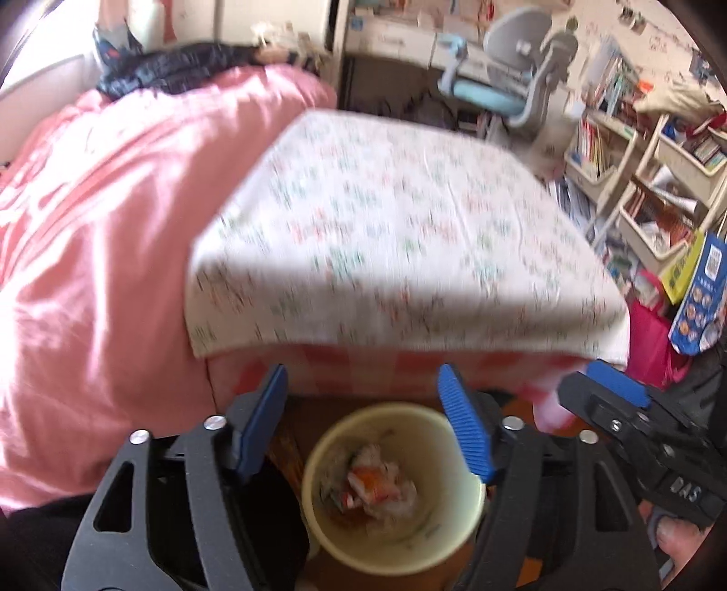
Estimate the camera's range to the point at (283, 313). Roughly 23.2 centimeters
How much extra depth does the point at (295, 142) have over the point at (394, 209)? Roughly 9.6 centimeters
How far from the point at (483, 194) is the point at (283, 313)? Roughly 31.2 centimeters
